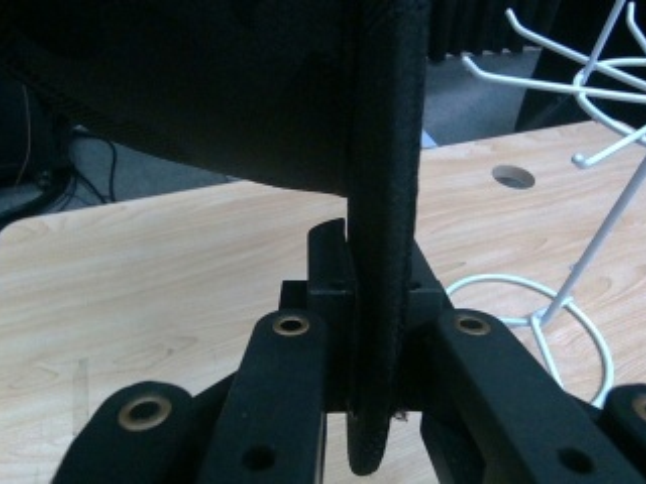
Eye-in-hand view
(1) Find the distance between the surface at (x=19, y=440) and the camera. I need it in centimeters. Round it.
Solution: The camera is 27 centimeters from the surface at (x=19, y=440).
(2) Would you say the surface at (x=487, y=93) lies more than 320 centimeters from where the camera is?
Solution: No
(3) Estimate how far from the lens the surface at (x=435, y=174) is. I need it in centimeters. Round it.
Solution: About 52 centimeters.
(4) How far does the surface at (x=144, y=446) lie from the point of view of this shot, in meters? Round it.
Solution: The surface at (x=144, y=446) sits about 0.05 meters away.
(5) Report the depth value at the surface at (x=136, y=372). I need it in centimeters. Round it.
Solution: About 31 centimeters from the camera.
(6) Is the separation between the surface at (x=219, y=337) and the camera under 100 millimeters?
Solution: No
